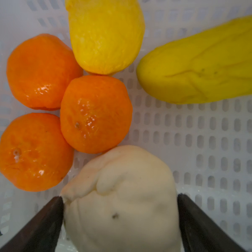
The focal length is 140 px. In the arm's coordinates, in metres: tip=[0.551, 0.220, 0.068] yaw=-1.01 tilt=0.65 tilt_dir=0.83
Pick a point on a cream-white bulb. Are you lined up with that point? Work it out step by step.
Cream-white bulb: pixel (122, 191)
Spot straight below the gripper: (116, 202)
Error right in the picture ≈ 0.007 m
Error up in the picture ≈ 0.012 m
Picture right, in the arm's axes = (cos(yaw), sin(yaw)) = (cos(-1.01), sin(-1.01)) = (0.532, -0.847)
Picture up, in the arm's axes = (-sin(yaw), cos(yaw)) = (0.847, 0.532)
Move = error right × picture right + error up × picture up = 0.007 × (0.532, -0.847) + 0.012 × (0.847, 0.532) = (0.014, 0.000) m
Target = tip + move = (0.551, 0.220) + (0.014, 0.000) = (0.565, 0.220) m
Distance to move = √(0.014² + 0.000²) = 0.014 m
Lined up (within 0.02 m)? 0.014 < 0.02, so yes
